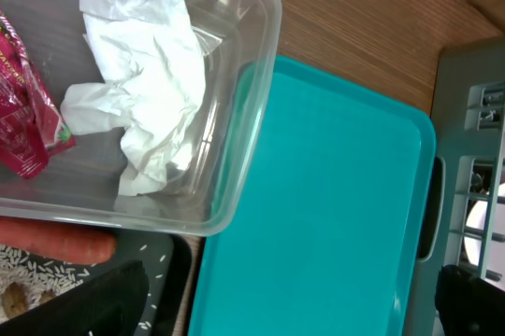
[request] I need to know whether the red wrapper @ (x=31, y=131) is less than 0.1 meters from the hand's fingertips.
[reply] no
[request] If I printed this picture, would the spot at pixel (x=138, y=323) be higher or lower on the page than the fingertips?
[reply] lower
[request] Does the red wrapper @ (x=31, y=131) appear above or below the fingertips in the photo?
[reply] above
